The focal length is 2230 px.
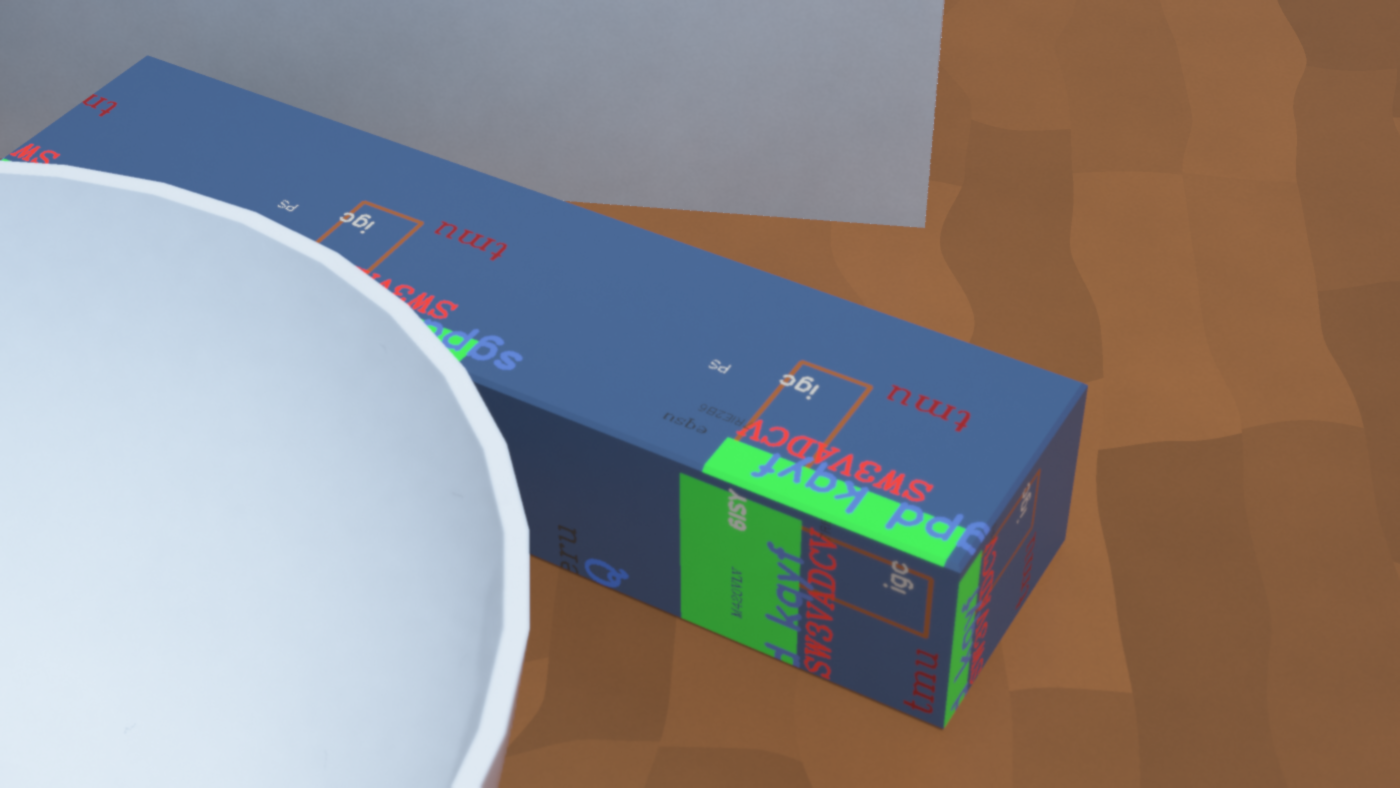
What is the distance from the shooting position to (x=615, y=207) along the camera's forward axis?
0.46 meters

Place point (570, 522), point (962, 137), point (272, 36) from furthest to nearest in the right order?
point (962, 137), point (272, 36), point (570, 522)

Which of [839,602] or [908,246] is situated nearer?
[839,602]

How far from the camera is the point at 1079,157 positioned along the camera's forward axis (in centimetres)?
47.2

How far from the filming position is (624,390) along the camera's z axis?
1.181 ft

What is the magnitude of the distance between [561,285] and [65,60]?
0.14m

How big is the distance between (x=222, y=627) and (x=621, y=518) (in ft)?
0.22

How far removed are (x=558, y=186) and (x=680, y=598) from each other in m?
0.12

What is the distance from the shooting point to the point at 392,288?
0.38 m

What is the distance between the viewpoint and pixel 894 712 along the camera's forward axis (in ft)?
1.17

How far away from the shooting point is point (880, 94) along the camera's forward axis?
0.43 m

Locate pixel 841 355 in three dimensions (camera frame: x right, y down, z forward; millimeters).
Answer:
(23, -6, 366)

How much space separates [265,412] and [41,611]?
2.05 inches

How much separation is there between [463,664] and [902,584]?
0.07 m

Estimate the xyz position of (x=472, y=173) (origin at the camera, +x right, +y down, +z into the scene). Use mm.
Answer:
(-41, -40, 405)

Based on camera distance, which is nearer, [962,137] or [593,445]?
[593,445]

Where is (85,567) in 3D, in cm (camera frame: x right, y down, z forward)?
(-9.7, 2.7, 35.3)

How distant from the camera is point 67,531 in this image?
1.161 feet

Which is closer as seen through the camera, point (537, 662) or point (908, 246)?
point (537, 662)

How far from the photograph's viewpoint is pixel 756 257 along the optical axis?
1.464 feet

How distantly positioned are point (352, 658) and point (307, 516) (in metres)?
0.02

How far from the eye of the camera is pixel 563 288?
0.38 meters

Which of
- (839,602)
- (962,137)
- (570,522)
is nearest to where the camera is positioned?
(839,602)
